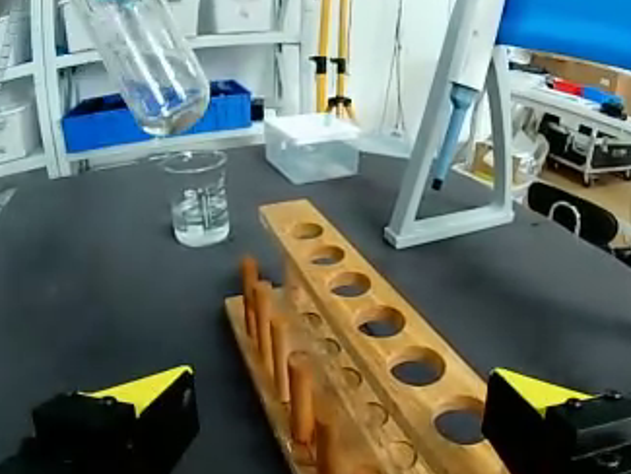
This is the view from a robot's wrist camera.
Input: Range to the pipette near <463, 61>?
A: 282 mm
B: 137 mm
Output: A
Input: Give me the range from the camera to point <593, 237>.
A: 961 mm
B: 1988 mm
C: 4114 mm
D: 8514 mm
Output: A
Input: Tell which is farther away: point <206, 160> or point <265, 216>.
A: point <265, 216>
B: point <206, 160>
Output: B
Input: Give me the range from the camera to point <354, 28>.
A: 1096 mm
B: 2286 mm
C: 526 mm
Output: B
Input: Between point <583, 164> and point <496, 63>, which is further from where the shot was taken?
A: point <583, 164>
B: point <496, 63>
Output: A
